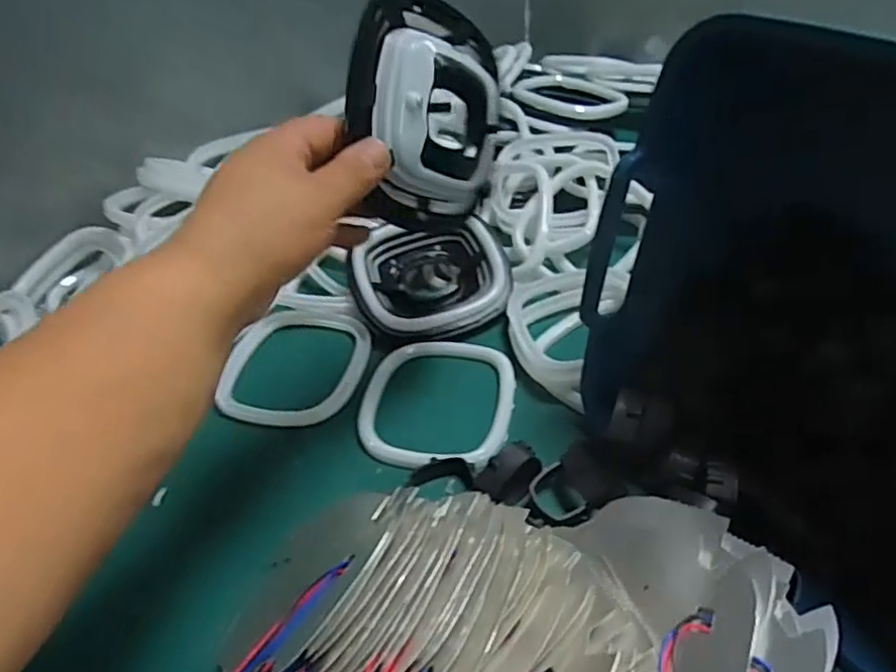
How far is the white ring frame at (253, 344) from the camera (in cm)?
57.3
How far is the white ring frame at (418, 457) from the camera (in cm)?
52.6
